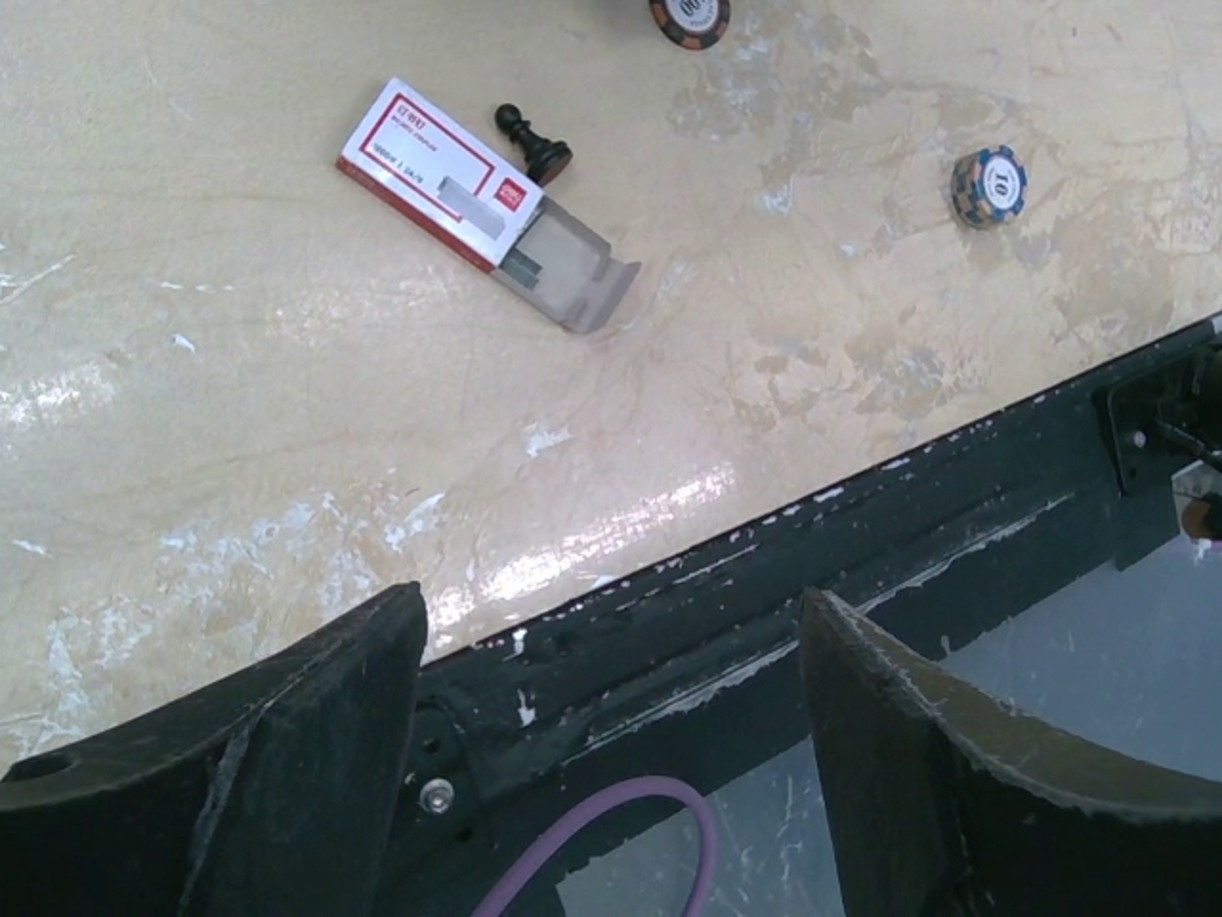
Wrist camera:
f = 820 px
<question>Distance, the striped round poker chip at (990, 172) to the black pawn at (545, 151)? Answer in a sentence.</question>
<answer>Measured in 3D, the distance from the striped round poker chip at (990, 172) to the black pawn at (545, 151) is 24.6 cm.</answer>
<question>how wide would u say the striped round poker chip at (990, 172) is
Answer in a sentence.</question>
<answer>A gripper closing on the striped round poker chip at (990, 172) needs an opening of about 4.1 cm.</answer>
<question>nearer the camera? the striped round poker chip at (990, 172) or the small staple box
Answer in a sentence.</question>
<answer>For the striped round poker chip at (990, 172) versus the small staple box, closer to the camera is the small staple box.</answer>
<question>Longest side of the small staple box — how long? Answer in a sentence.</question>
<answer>Tip to tip, the small staple box measures about 11.6 cm.</answer>
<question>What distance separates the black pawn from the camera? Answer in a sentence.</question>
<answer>The black pawn sits 32.0 cm from the camera.</answer>
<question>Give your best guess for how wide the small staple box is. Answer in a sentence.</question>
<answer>The width across the small staple box works out to 3.9 cm.</answer>
